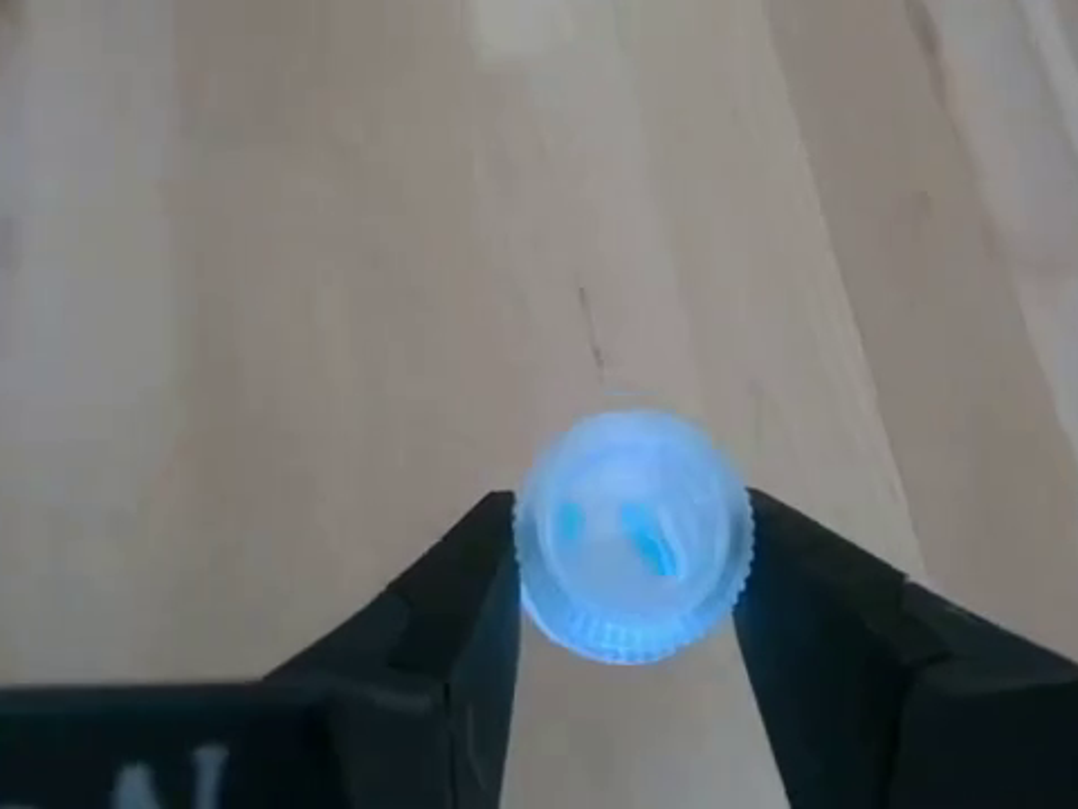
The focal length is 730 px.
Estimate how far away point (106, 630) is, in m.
0.184
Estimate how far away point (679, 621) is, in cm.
8.7
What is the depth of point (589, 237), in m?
0.213
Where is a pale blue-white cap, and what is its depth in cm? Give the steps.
Location: (629, 508)
Endpoints: (633, 412), (633, 664)
Span in the image = 664 − 412 = 252 px
Real span ≈ 3.1 cm
Distance from the camera = focal length × real span / span in the image = 730 × 3.1 / 252 = 9.0 cm
